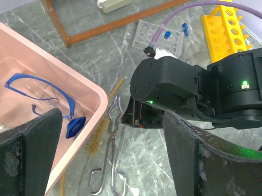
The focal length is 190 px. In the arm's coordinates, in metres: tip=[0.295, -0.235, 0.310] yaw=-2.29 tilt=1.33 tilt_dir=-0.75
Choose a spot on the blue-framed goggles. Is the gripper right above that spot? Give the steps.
Blue-framed goggles: pixel (40, 88)
Spot straight below the gripper: (99, 157)
Gap right in the image ≈ -0.146 m
Gap up in the image ≈ 0.146 m
Image right, in the arm's axes = (cos(yaw), sin(yaw)) = (cos(-2.29), sin(-2.29)) = (-0.659, -0.752)
Image up, in the arm's axes = (-sin(yaw), cos(yaw)) = (0.752, -0.659)
Move = gap right × image right + gap up × image up = -0.146 × (-0.659, -0.752) + 0.146 × (0.752, -0.659) = (0.206, 0.014) m
Target = tip + move = (0.295, -0.235) + (0.206, 0.014) = (0.501, -0.221) m
Length of the move = √(0.206² + 0.014²) = 0.206 m
Lined up (within 0.02 m)? 0.206 ≥ 0.02, so no
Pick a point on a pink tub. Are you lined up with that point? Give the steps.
Pink tub: pixel (96, 93)
Spot straight below the gripper: (99, 157)
Gap right in the image ≈ -0.014 m
Gap up in the image ≈ 0.085 m
Image right, in the arm's axes = (cos(yaw), sin(yaw)) = (cos(-2.29), sin(-2.29)) = (-0.659, -0.752)
Image up, in the arm's axes = (-sin(yaw), cos(yaw)) = (0.752, -0.659)
Move = gap right × image right + gap up × image up = -0.014 × (-0.659, -0.752) + 0.085 × (0.752, -0.659) = (0.073, -0.045) m
Target = tip + move = (0.295, -0.235) + (0.073, -0.045) = (0.368, -0.280) m
Length of the move = √(0.073² + (-0.045)²) = 0.086 m
Lined up (within 0.02 m)? 0.086 ≥ 0.02, so no
